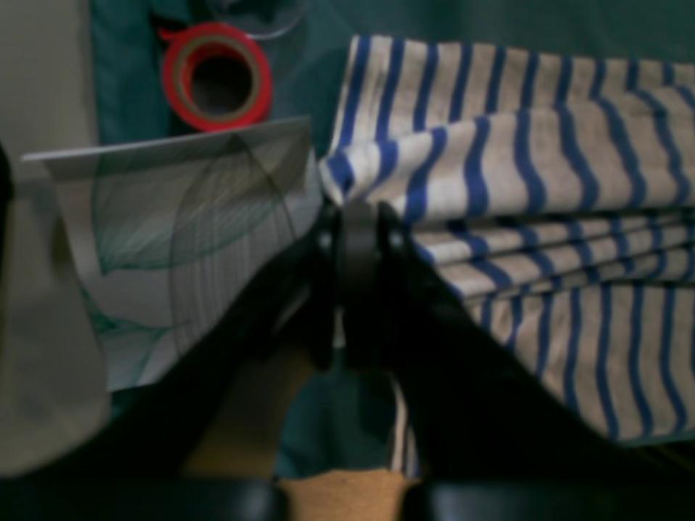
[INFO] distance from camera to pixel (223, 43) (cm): 18.4
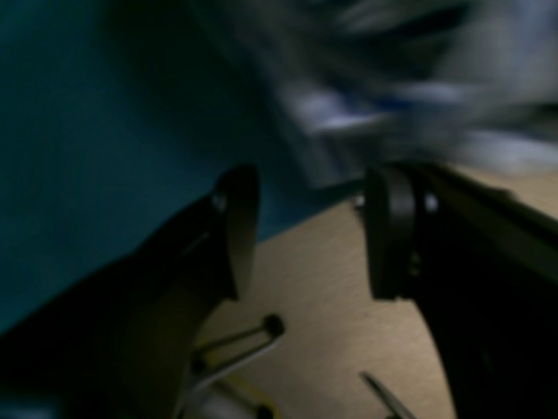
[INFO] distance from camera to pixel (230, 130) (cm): 16.5
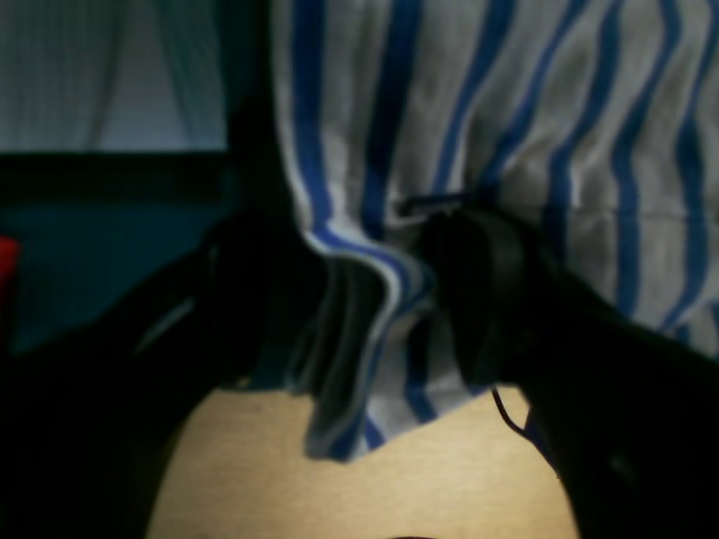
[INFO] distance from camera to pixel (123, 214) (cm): 11.4
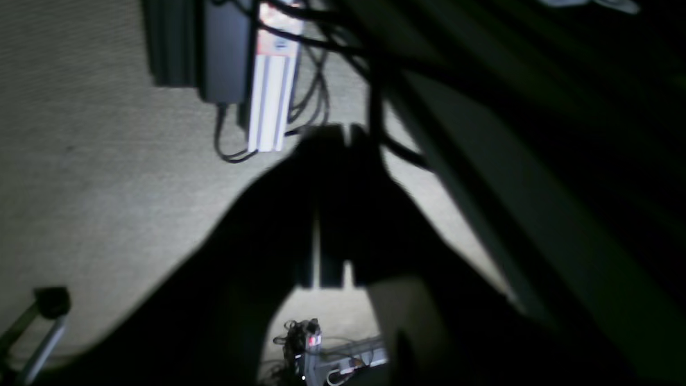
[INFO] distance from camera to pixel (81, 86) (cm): 56.1
